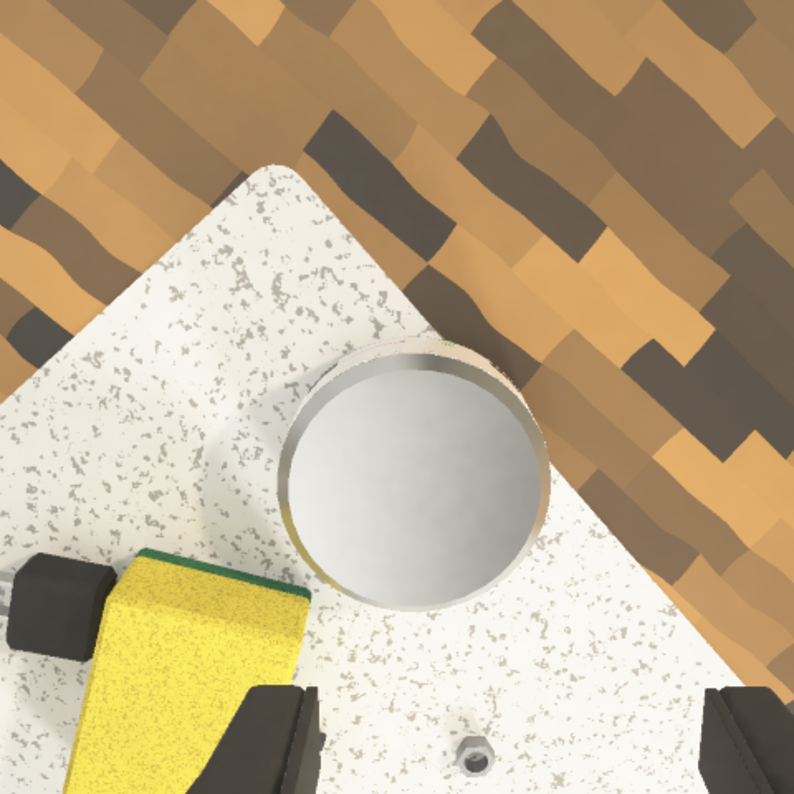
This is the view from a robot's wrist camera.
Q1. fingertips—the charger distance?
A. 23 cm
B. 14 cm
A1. A

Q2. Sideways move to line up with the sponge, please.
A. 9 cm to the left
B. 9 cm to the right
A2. A

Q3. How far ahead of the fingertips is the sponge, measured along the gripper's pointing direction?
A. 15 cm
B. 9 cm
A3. A

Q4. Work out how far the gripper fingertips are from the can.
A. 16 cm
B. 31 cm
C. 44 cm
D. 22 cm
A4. A

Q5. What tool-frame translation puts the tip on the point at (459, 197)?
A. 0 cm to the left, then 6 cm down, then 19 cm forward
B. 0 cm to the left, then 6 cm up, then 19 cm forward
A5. B

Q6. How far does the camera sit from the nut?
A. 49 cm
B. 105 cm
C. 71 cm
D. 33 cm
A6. D

